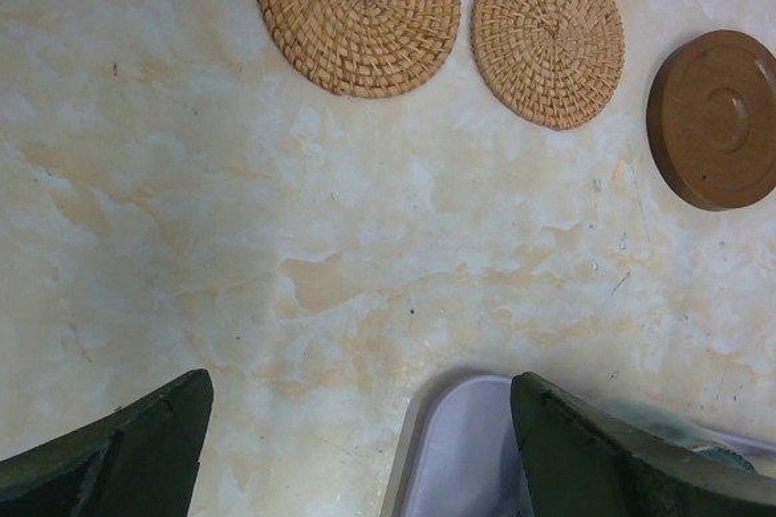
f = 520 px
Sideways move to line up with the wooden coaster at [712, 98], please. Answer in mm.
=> right: 216 mm
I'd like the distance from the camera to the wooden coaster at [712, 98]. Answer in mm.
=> 316 mm
